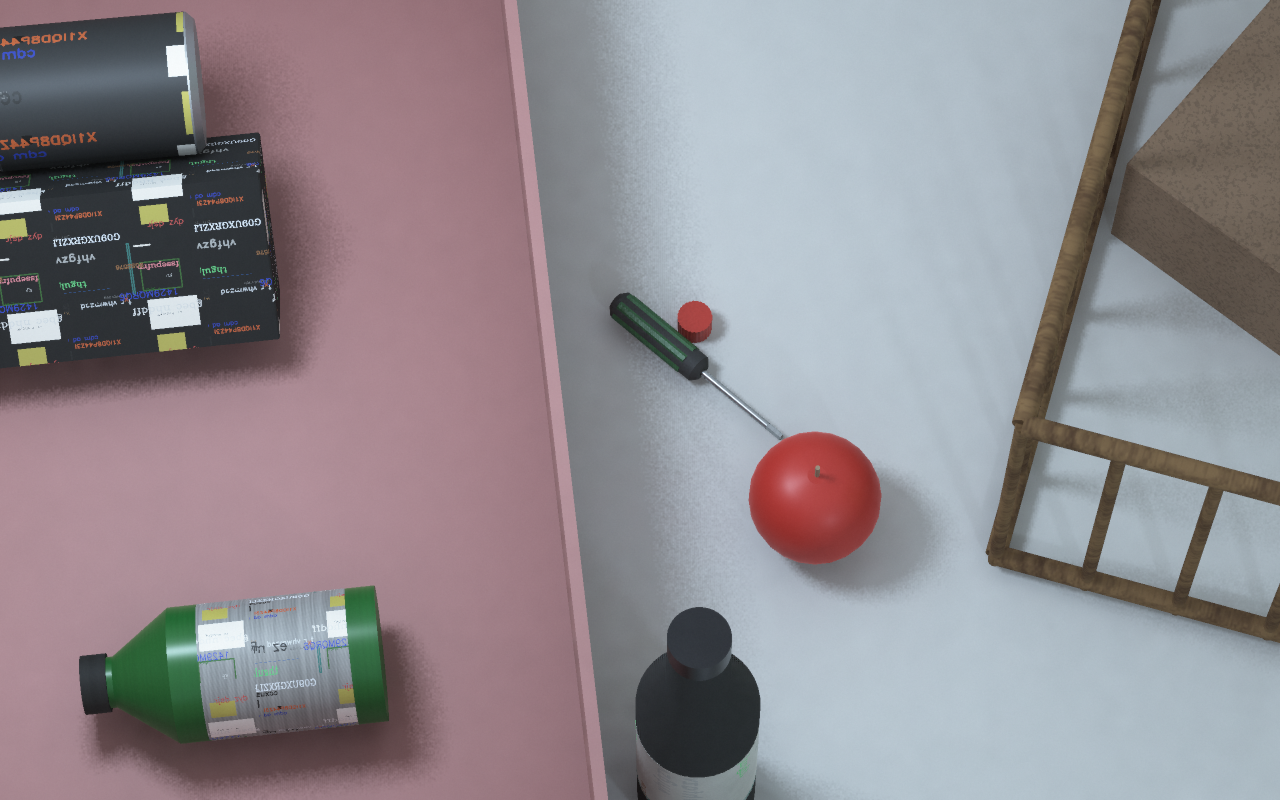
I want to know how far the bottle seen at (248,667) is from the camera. 6.7 ft
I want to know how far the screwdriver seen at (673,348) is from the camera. 7.1 ft
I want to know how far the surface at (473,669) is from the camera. 6.9 ft
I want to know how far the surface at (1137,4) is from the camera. 6.7 ft
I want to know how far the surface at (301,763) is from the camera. 6.9 ft
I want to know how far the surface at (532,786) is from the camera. 6.9 ft
